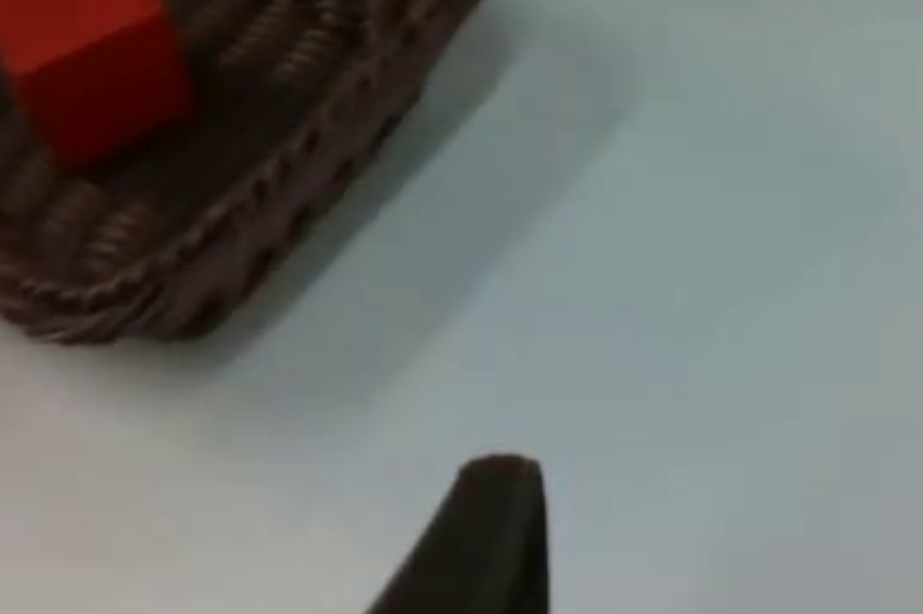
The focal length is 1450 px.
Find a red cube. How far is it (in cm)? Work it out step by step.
Pixel: (77, 29)
Endpoints: (10, 88), (166, 10)
Size in the image = √((166 − 10)² + (88 − 10)²) = 174 px
True size ≈ 5.3 cm
Depth = focal length × true size / size in the image = 1450 × 5.3 / 174 = 44.2 cm
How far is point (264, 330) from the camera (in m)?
0.465
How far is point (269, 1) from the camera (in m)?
0.546
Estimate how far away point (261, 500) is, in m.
0.425
